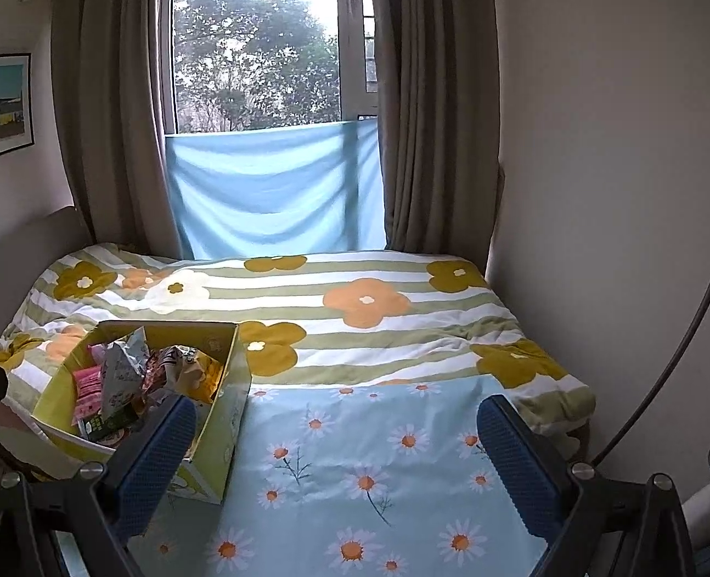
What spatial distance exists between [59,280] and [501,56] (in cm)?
213.2

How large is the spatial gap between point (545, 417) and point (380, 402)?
0.411 metres

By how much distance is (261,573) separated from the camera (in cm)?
27.6

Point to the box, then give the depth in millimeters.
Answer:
(223,421), 388 millimeters

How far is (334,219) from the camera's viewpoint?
5.509 feet

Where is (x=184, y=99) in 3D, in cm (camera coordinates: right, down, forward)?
(-83.4, -96.3, 134.4)

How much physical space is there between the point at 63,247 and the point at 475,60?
2092 mm

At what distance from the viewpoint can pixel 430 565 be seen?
0.290m

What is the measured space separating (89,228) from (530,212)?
206.1 cm

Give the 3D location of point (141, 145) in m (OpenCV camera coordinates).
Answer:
(-0.984, -0.688, 1.255)

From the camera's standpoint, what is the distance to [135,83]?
42.57 inches

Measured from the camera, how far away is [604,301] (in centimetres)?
75.2

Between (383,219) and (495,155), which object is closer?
(495,155)

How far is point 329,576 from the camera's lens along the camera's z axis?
11.02 inches

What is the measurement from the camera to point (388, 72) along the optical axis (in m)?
1.193

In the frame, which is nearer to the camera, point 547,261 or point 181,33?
point 547,261

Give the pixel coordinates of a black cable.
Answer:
(686, 340)

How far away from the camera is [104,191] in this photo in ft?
4.292

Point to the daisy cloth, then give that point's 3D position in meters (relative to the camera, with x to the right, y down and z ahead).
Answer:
(360, 476), at (0.011, 0.256, 0.411)

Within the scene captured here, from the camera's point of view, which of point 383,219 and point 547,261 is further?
point 383,219
